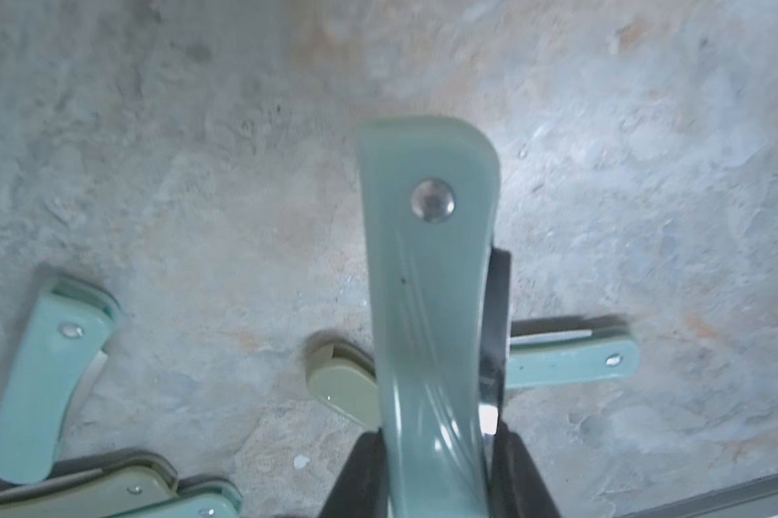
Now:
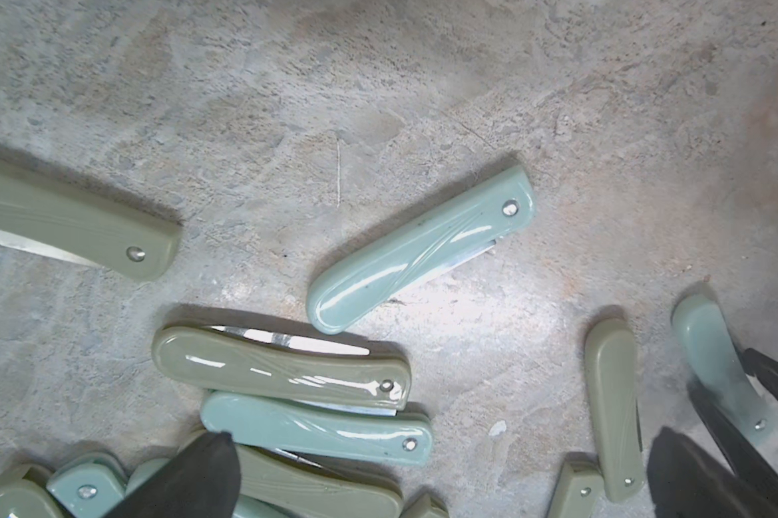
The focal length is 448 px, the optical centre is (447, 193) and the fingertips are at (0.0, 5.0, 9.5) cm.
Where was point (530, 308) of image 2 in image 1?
[227, 374]
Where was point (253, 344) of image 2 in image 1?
[3, 503]
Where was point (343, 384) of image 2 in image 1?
[100, 501]
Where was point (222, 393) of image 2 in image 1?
out of view
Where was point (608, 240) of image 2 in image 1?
[245, 282]
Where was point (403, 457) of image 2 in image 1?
out of view
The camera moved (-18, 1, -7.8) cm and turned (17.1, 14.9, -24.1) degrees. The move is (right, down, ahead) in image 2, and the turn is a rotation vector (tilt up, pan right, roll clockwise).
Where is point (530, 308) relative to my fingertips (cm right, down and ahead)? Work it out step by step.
In image 1: (227, 374)
Lens distortion: small
Corrected for the turn = (227, 374) rotated by (-17.1, -14.9, 24.1) degrees = (-121, 429)
Disparity in x = -121 - 530 = -651 px
Pixels from centre = -121 - 447 = -568 px
Depth = (focal length · move right - pixels from centre · move ahead) / disparity = (448 · (-18) - (-568) · (-7.8)) / (-651) = (-8064 - 4430.4) / (-651) = -12494.4 / (-651) = 19.2 cm
Right of the camera ≈ 3.5 cm
Down from the camera ≈ 4.6 cm
Offset = (right, down, depth) - fingertips = (3.5, 4.6, 19.2) - (0.0, 5.0, 9.5) = (3.5, -0.4, 9.7) cm
Between the fingers? no
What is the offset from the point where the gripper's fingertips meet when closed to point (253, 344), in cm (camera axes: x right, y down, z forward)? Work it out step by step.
In image 1: (3, 503)
Lens distortion: small
Corrected for the turn = (3, 503) rotated by (-17.1, -14.9, 24.1) degrees = (-812, 545)
Disparity in x = -812 - 253 = -1065 px
Pixels from centre = -812 - 447 = -1259 px
Depth = (focal length · move right - pixels from centre · move ahead) / disparity = (448 · (-18) - (-1259) · (-7.8)) / (-1065) = (-8064 - 9820.2) / (-1065) = -17884.2 / (-1065) = 16.8 cm
Right of the camera ≈ -7.3 cm
Down from the camera ≈ 5.3 cm
Offset = (right, down, depth) - fingertips = (-7.3, 5.3, 16.8) - (0.0, 5.0, 9.5) = (-7.3, 0.3, 7.3) cm
Between the fingers? no
